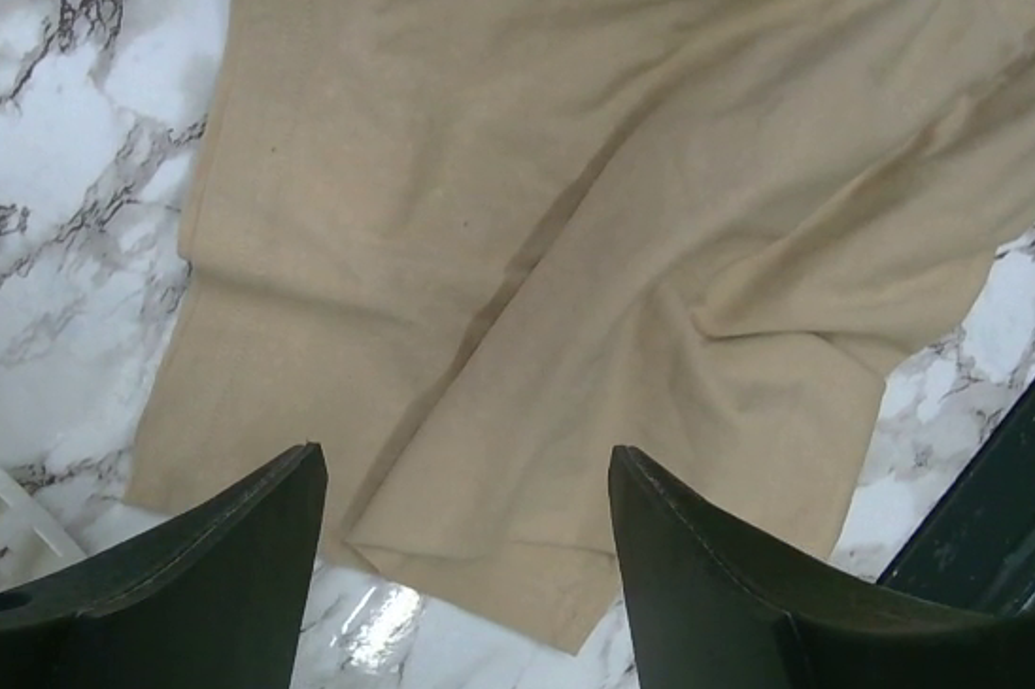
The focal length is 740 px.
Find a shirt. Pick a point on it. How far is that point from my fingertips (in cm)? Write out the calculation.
Where the fingertips would meet: pixel (460, 463), depth ≈ 14.9 cm
Shirt: pixel (603, 191), depth ≈ 25.3 cm
Ahead = object depth - fingertip depth = 25.3 - 14.9 = 10.4 cm
Right of the fingertips ≈ 4.4 cm
Down from the fingertips ≈ -8.0 cm
Total distance = √(ahead² + right² + down²) = √(10.4² + 4.4² + (-8.0)²) = 13.8 cm
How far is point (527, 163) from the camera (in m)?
0.27
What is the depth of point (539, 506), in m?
0.29
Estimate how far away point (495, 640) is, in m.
0.29
